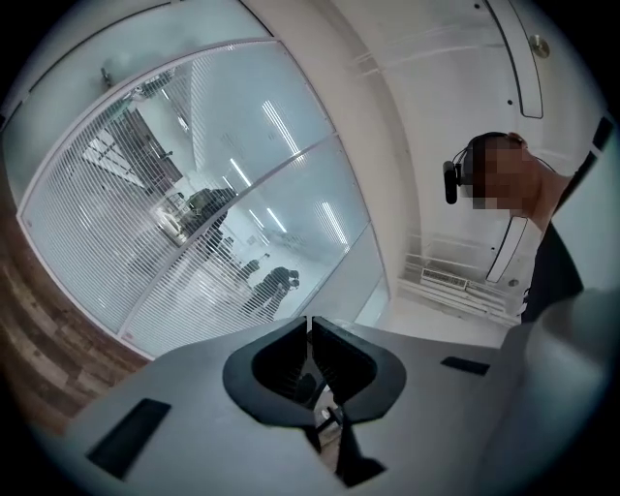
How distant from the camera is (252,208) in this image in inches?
33.02

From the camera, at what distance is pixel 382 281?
2.199 metres

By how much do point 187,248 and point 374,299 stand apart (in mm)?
2436

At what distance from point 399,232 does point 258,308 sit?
2317 mm

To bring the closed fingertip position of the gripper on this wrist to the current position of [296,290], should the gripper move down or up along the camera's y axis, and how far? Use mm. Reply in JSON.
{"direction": "down", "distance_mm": 317}

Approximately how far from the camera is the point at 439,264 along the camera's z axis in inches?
90.16

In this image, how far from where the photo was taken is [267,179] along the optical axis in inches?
33.50

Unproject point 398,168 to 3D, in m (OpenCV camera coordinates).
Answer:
(1.321, -1.159, 1.833)

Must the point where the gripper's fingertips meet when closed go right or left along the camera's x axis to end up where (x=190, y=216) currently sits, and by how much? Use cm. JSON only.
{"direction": "left", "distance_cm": 62.5}

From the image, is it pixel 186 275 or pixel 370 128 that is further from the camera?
pixel 370 128

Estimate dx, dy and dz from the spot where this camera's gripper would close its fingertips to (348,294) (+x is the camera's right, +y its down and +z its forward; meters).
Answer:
(0.450, 0.532, 1.551)

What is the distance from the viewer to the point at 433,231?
2.044 meters

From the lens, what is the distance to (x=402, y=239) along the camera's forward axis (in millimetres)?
2331

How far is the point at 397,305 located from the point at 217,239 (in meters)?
3.421

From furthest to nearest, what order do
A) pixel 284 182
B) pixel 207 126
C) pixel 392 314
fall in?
pixel 392 314, pixel 284 182, pixel 207 126

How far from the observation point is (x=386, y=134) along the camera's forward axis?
58.84 inches

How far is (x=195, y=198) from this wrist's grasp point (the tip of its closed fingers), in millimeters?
843

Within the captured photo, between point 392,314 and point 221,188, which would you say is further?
point 392,314

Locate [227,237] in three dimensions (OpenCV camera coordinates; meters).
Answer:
(-0.480, -0.047, 0.786)

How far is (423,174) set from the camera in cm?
163.2

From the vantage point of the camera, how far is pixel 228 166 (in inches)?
26.98

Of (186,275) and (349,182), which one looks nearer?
(186,275)

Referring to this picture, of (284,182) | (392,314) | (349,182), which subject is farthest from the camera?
(392,314)

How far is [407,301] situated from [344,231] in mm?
2612

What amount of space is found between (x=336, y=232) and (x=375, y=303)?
166.3cm

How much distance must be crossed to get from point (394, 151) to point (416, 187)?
62.4 cm

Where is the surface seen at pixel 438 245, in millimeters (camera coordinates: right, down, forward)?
(2289, -5, 2118)
